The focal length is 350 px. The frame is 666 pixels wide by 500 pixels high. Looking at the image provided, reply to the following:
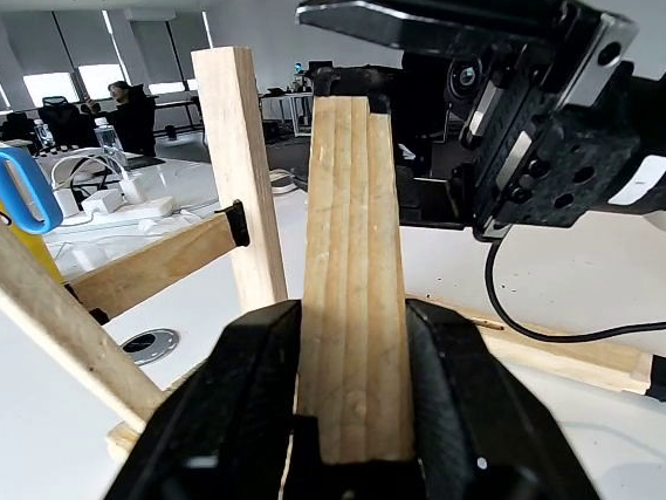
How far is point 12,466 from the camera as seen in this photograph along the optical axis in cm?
24.4

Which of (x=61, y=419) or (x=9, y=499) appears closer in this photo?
(x=9, y=499)

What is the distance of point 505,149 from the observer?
0.430ft

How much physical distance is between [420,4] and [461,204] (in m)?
0.089

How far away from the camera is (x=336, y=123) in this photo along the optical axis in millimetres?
138

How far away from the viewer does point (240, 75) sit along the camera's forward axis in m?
0.229

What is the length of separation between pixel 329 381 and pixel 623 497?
0.214 m

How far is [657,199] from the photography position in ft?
0.473

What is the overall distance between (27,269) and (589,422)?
0.316 meters

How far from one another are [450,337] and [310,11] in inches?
3.56

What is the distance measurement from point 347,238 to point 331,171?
29 mm

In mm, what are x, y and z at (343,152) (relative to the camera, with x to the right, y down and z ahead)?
(4, -34, 128)

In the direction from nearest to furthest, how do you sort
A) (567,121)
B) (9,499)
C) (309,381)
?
(309,381)
(567,121)
(9,499)

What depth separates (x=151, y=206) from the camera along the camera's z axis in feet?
2.395

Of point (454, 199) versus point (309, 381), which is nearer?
point (309, 381)

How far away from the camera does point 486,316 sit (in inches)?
12.23

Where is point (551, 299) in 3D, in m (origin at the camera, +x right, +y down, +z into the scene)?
(0.218, 0.049, 0.342)

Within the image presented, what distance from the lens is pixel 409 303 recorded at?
91mm

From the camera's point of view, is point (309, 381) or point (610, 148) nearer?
point (309, 381)

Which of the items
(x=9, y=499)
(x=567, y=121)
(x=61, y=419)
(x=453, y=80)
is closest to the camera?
(x=567, y=121)

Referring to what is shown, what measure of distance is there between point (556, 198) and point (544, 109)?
3.3 centimetres

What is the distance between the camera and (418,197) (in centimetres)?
16.9

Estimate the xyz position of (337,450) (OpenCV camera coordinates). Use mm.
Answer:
(1, 40, 68)
